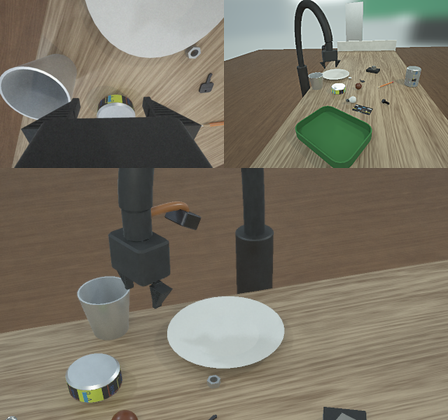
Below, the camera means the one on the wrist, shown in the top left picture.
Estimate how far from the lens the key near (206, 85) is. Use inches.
9.7 inches.
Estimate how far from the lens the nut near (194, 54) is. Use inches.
8.2 inches.
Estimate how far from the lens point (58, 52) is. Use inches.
8.4 inches.
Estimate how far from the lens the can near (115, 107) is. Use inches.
9.4 inches.
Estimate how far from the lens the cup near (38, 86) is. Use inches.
8.3 inches.
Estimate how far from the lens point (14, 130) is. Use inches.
57.4 inches.
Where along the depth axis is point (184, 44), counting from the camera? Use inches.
7.5 inches.
